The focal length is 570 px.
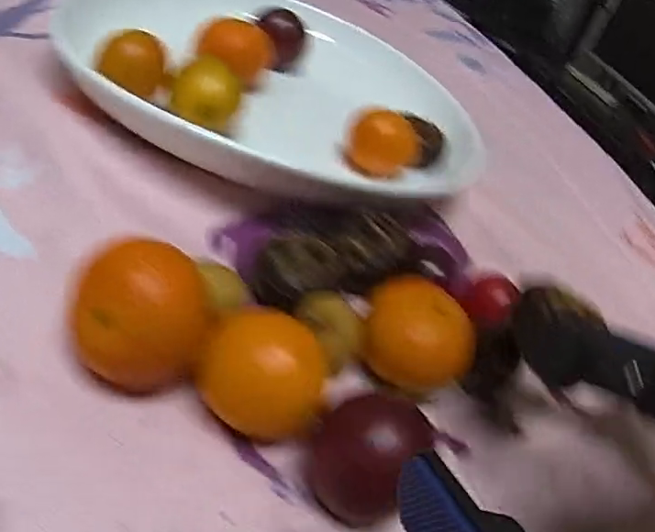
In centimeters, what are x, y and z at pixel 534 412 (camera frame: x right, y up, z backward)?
(9.4, -6.1, -23.1)

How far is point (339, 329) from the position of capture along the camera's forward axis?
18.9cm

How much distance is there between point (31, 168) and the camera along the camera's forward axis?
21.1 cm

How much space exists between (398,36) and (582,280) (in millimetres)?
329

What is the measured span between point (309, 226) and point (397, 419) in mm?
120

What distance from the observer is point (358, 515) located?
150mm

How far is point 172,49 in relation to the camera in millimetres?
328

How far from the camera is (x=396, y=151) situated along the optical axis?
287 mm

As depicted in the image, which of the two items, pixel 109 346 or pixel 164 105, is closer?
pixel 109 346

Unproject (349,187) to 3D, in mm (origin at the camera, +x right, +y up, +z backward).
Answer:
(9, 31, -227)

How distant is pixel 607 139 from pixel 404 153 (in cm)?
96.5

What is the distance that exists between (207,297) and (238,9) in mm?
305

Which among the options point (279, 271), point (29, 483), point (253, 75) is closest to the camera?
point (29, 483)

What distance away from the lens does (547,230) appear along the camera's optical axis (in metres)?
0.356

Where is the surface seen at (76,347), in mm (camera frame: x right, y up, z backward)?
(-72, -23, -150)

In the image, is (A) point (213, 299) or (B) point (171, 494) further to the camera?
(A) point (213, 299)

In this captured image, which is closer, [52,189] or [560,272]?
[52,189]

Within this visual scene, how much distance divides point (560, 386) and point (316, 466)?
8.3 cm

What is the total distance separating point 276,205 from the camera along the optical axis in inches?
9.98

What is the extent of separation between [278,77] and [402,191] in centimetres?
15.4

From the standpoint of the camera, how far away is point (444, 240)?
29.1cm

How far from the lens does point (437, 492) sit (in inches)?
3.90

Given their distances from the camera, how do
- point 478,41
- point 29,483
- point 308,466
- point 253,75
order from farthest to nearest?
point 478,41 → point 253,75 → point 308,466 → point 29,483
